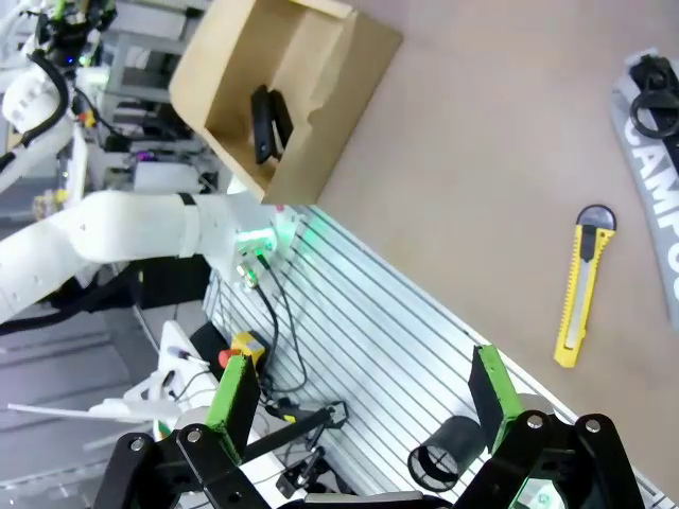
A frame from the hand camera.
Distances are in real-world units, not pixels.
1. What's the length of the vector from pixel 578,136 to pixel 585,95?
3.8 centimeters
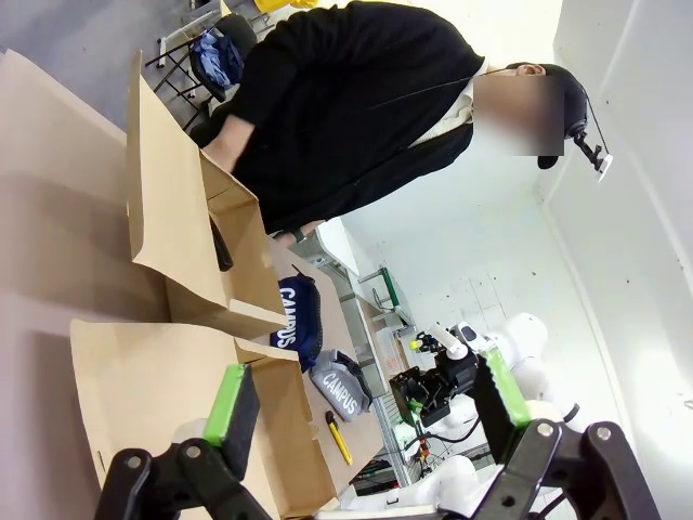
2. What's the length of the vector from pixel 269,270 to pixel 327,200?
30.9 centimeters
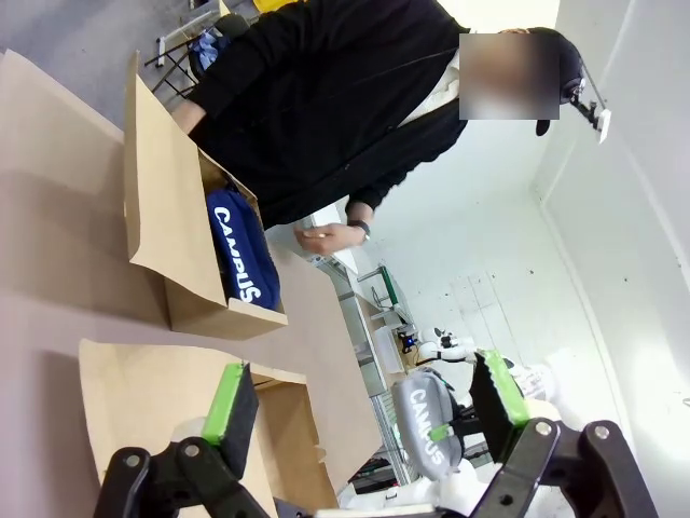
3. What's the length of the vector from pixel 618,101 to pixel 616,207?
81.9 centimeters
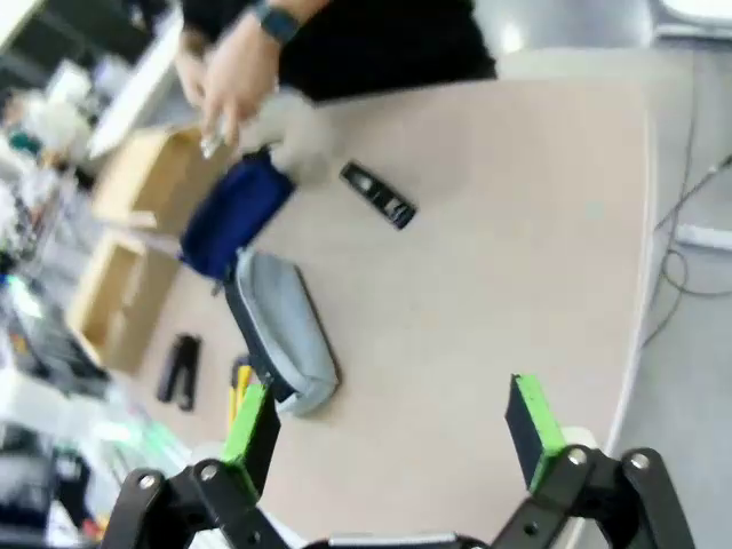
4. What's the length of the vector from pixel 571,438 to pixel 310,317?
39.6 centimeters
